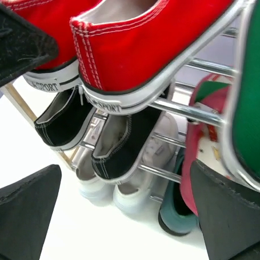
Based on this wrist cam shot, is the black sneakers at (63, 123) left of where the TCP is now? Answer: yes
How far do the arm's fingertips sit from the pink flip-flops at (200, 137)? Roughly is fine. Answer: roughly 19 centimetres
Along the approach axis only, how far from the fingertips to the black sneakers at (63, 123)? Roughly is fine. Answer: roughly 14 centimetres
